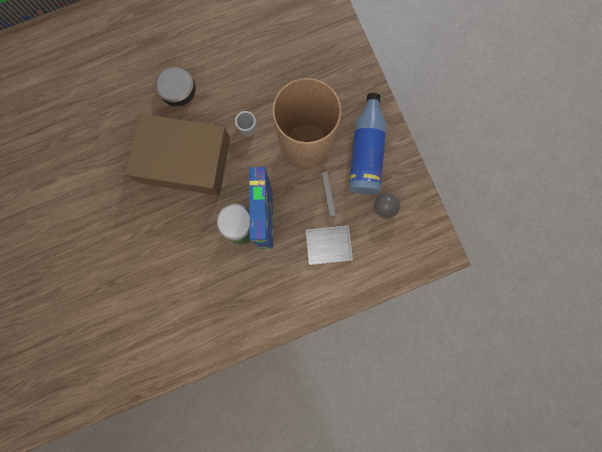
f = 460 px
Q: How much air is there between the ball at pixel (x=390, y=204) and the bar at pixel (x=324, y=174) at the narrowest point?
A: 3 inches
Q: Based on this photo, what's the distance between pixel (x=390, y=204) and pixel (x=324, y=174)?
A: 6 inches
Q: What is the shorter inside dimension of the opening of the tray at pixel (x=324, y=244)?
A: 3 inches
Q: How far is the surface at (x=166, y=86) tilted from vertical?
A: 90°
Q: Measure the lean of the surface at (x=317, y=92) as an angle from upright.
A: 1°
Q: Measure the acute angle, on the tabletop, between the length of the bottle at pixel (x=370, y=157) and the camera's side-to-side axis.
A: 83°
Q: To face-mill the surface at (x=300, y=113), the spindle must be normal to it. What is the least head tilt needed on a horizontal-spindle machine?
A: 3°
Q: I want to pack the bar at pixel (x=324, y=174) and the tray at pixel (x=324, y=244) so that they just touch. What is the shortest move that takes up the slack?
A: 1 inch
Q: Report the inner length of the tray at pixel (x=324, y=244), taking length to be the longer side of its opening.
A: 4 inches
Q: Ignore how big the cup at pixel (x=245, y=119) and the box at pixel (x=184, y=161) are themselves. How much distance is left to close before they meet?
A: 1 inch
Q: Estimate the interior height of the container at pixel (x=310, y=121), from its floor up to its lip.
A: 9 inches
